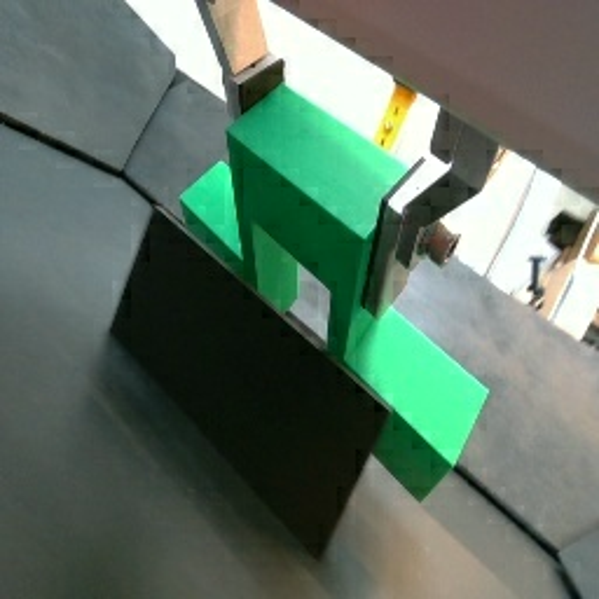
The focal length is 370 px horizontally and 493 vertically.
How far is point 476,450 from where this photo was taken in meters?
0.332

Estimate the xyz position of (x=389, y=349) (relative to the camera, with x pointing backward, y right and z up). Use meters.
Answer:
(-0.210, 0.056, -0.020)

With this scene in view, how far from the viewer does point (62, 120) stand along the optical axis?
39.1 cm

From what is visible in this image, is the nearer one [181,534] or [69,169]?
[181,534]

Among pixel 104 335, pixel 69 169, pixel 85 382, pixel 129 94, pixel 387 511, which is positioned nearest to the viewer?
pixel 85 382

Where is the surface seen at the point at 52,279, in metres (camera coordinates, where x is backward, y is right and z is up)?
(-0.174, -0.115, 0.008)

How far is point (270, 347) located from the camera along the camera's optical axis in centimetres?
14.0

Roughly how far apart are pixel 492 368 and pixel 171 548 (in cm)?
36.7

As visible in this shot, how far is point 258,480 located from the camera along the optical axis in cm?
13.9

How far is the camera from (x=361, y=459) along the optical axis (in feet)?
0.416

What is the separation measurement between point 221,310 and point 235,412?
0.102 feet

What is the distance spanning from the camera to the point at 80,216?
0.268m

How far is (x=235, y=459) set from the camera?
143 mm

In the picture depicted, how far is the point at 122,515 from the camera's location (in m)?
0.098

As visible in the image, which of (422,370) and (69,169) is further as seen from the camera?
(69,169)

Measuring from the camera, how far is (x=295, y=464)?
134 millimetres

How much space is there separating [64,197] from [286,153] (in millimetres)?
205

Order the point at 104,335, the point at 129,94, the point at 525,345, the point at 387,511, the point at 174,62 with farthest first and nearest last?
the point at 174,62, the point at 129,94, the point at 525,345, the point at 387,511, the point at 104,335

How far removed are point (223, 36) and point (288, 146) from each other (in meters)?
0.049

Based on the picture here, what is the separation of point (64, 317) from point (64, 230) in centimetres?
9.7

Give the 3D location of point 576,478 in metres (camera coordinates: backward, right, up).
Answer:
(-0.328, 0.257, -0.120)

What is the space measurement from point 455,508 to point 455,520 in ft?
0.060

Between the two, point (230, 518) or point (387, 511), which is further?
point (387, 511)
